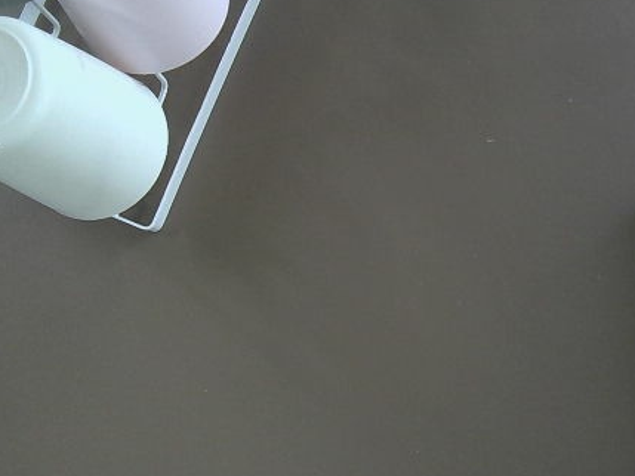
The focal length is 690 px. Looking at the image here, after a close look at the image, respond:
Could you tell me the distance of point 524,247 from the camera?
0.388m

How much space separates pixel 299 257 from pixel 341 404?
0.287 feet

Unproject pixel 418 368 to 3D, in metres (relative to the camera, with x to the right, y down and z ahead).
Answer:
(0.057, 0.075, 0.390)

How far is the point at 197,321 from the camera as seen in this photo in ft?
1.341

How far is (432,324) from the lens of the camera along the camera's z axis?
1.284 ft

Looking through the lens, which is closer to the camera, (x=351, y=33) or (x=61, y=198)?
(x=61, y=198)

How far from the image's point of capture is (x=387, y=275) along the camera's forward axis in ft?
1.302

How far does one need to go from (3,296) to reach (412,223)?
0.818ft

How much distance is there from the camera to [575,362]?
37.9 centimetres

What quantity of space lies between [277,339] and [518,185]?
0.543 feet

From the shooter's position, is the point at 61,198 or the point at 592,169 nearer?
the point at 61,198

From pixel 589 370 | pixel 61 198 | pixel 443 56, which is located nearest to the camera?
pixel 61 198

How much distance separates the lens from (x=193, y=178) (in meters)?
0.416

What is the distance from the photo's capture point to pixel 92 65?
0.290 metres

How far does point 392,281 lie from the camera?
15.59 inches

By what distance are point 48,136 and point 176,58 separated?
8.3cm

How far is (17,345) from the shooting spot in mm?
422

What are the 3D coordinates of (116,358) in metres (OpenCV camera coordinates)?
(-0.118, 0.071, 0.413)

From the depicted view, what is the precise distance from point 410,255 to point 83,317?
7.78 inches

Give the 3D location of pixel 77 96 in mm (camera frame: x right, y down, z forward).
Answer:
(-94, -55, 274)

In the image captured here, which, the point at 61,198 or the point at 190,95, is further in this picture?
the point at 190,95

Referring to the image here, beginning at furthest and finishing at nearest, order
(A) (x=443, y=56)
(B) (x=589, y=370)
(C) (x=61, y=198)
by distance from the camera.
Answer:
(A) (x=443, y=56), (B) (x=589, y=370), (C) (x=61, y=198)

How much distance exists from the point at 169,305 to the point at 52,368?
0.080 m
